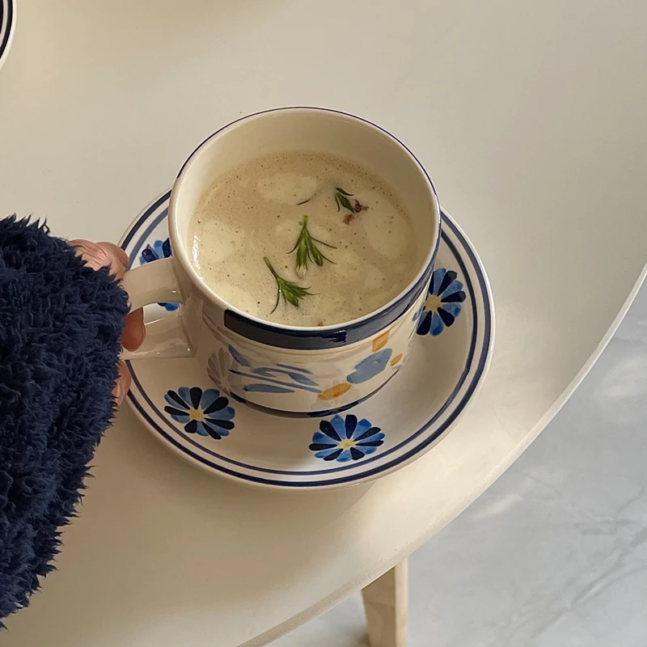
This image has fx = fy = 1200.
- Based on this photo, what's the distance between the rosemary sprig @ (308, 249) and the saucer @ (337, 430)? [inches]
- 2.7 inches.
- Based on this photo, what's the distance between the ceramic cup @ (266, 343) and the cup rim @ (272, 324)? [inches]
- 0.4 inches.
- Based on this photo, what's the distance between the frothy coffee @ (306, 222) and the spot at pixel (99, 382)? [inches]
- 4.1 inches.
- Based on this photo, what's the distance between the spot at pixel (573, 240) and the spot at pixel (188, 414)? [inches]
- 6.8 inches.
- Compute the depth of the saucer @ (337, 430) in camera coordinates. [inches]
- 17.5 inches.
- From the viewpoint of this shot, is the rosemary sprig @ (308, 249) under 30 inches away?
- Yep.
